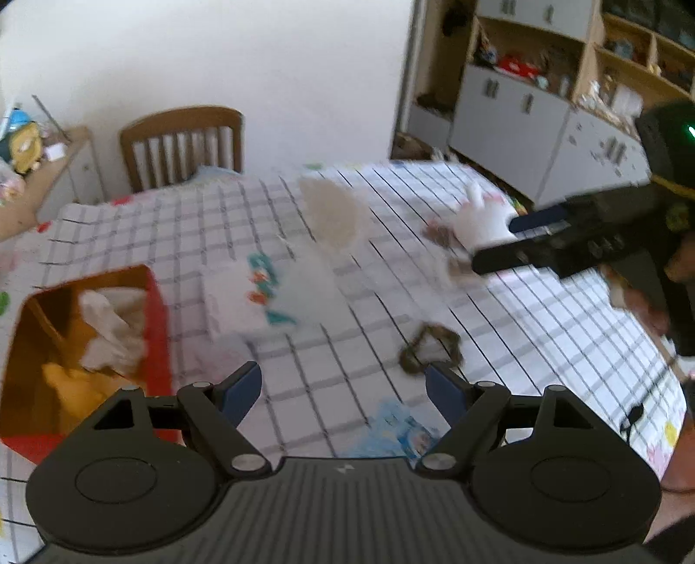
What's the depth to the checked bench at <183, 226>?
445 millimetres
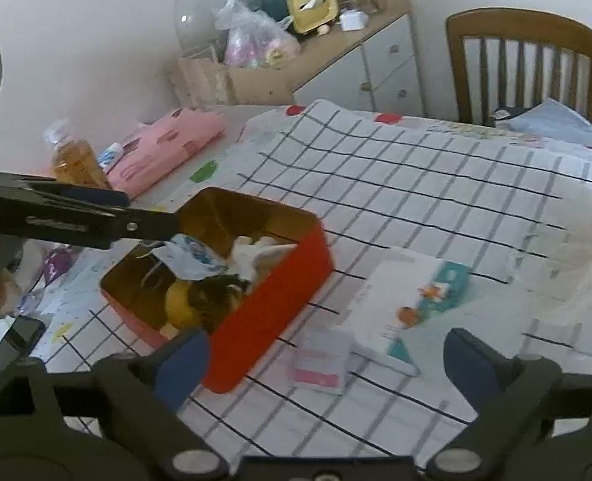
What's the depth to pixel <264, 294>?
376 millimetres
